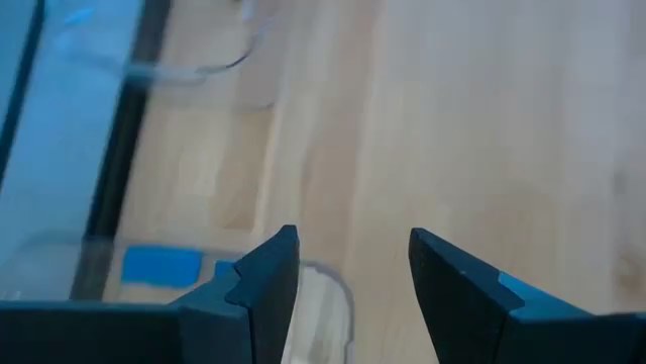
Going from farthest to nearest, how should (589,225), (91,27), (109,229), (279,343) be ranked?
(91,27)
(109,229)
(589,225)
(279,343)

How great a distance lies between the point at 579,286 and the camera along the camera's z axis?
0.288 metres

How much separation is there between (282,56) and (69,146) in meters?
0.265

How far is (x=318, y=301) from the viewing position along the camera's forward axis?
1.029ft

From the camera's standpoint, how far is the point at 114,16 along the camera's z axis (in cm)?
38.8

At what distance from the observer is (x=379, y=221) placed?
1.050ft

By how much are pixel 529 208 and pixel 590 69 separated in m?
0.154

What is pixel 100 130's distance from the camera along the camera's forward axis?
36.5cm

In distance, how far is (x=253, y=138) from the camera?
35.1cm

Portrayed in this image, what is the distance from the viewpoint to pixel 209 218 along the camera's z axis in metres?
0.342

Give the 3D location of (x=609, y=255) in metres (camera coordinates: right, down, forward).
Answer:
(0.254, 0.063, 0.290)

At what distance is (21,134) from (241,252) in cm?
30.7

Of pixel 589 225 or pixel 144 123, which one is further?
pixel 144 123

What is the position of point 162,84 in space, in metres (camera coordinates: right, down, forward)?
(-0.190, -0.116, 0.376)

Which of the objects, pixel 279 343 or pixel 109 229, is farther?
pixel 109 229

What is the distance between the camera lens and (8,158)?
37.9 centimetres

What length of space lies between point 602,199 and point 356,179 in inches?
8.93

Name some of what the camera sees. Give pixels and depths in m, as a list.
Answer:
- bright blue block (162, 265): 0.306 m
